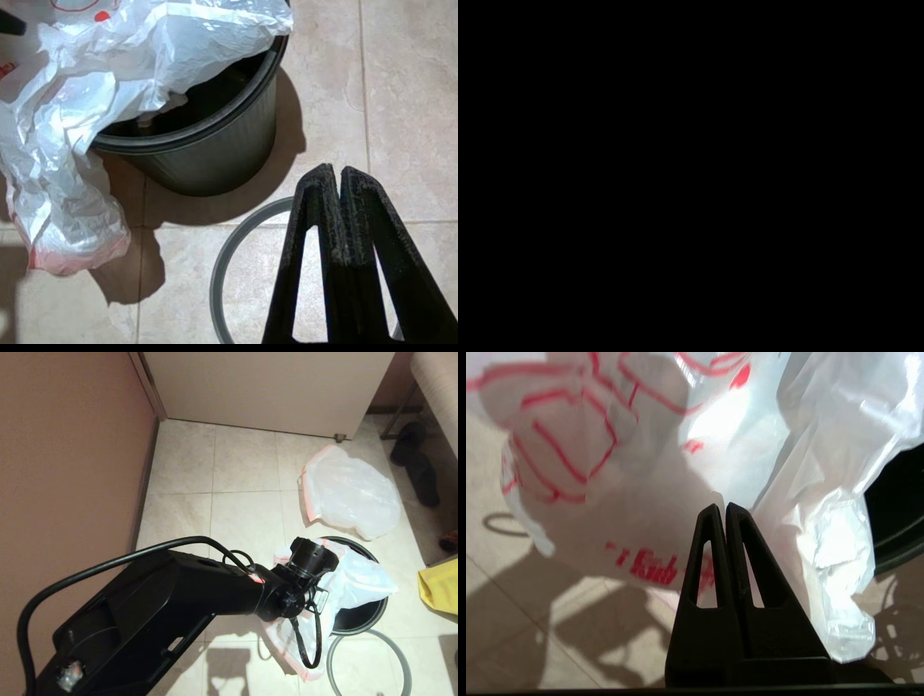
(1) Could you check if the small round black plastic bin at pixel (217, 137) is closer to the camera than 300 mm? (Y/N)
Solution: N
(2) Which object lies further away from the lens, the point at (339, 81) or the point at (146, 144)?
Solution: The point at (339, 81)
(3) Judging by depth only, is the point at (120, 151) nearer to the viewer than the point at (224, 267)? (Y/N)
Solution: Y
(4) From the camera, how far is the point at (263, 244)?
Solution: 668 mm
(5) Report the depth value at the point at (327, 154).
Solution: 693 mm
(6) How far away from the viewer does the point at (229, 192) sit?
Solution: 694 mm
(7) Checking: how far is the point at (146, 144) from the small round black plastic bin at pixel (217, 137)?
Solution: 64 mm
